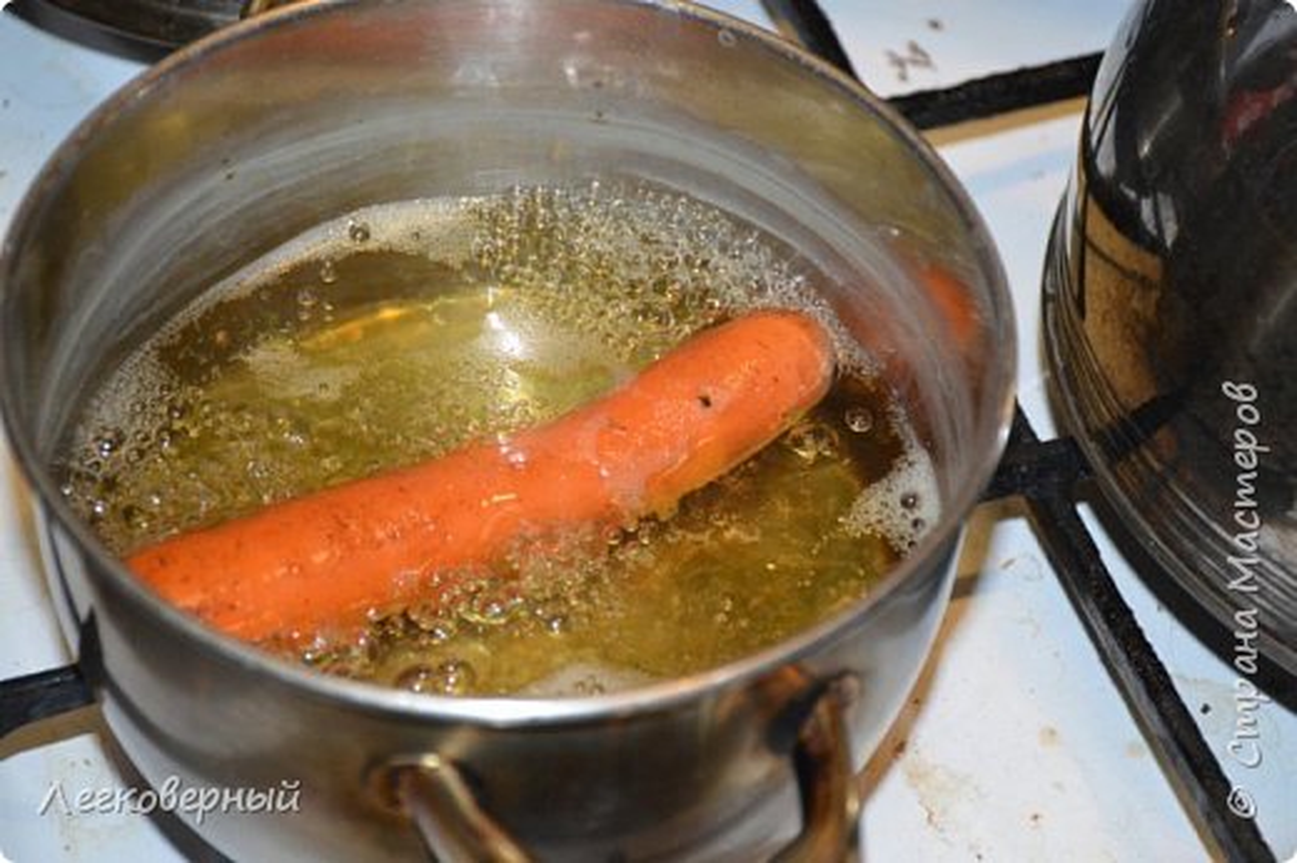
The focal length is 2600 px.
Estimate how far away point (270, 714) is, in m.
0.404
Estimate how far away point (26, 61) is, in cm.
60.9
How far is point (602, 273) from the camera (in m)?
0.566
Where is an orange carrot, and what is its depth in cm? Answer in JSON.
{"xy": [497, 487], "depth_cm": 50.5}
